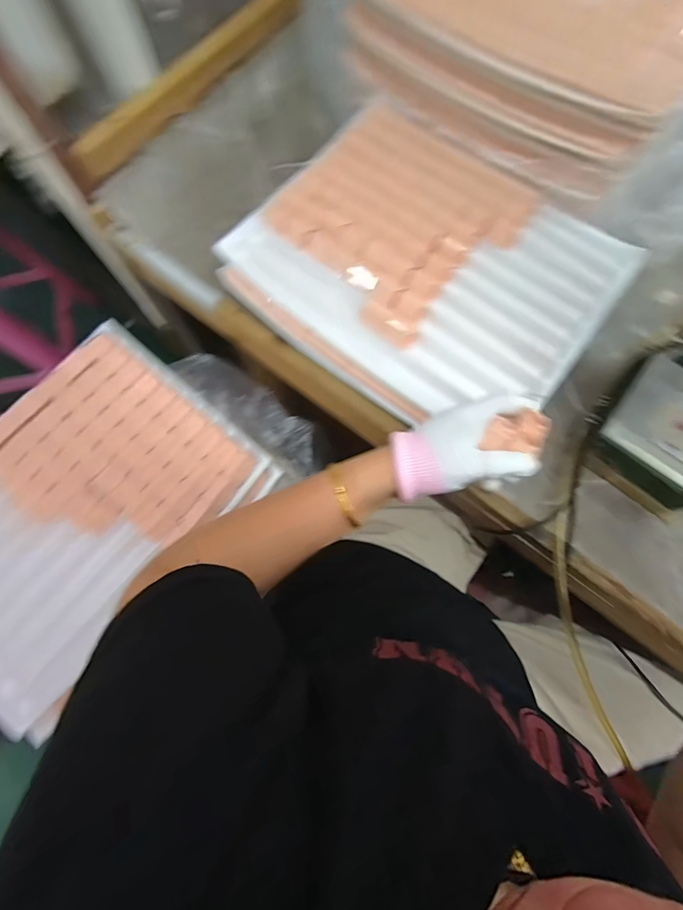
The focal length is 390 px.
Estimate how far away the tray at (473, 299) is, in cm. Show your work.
Endpoints: (288, 181), (569, 372)
Physical size ≈ 39.5 cm
Size in the image = sqrt((569 - 288)^2 + (372 - 181)^2) = 340 px
Distance = focal length * physical size / size in the image = 390 * 39.5 / 340 = 45.3 cm
